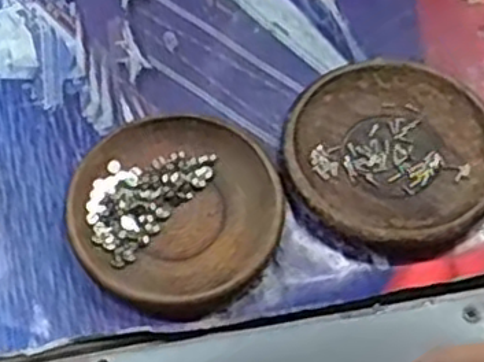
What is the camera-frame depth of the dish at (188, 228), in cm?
45.7
